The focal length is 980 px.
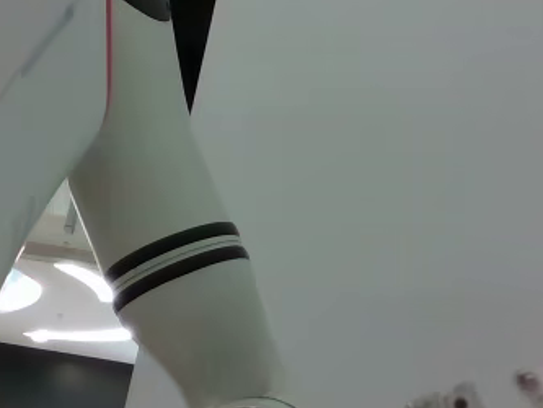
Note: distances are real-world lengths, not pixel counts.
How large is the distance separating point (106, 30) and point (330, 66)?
0.471 metres

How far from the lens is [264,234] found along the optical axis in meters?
0.800

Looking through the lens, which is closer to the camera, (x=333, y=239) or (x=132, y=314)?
(x=132, y=314)

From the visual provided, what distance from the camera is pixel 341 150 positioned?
0.815 metres

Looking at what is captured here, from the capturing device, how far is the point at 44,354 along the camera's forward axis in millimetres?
3408

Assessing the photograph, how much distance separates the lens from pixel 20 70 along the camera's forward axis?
0.305 metres

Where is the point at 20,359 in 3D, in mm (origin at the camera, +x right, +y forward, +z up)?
(-869, 3421, -540)

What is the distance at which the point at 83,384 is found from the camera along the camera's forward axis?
3344 millimetres

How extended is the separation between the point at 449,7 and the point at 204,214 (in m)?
0.451

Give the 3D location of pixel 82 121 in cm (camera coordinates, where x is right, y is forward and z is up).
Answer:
(-7.3, 38.0, 3.2)

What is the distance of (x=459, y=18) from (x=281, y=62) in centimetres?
15.4

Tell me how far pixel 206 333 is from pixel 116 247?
0.058 m

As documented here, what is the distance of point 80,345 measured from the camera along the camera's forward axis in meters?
3.261

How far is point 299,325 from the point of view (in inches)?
30.50

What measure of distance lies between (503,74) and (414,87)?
0.237 ft

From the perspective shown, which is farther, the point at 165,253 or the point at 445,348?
the point at 445,348

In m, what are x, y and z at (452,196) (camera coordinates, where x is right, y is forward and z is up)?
(0.145, 0.793, 0.006)

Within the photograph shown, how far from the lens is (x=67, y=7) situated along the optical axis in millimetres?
336

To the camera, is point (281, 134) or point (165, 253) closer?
point (165, 253)

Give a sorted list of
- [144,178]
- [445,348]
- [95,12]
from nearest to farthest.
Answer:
[95,12], [144,178], [445,348]

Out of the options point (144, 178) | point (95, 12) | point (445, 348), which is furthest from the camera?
point (445, 348)

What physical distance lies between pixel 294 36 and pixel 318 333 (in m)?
0.260

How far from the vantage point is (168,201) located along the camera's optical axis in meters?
0.458
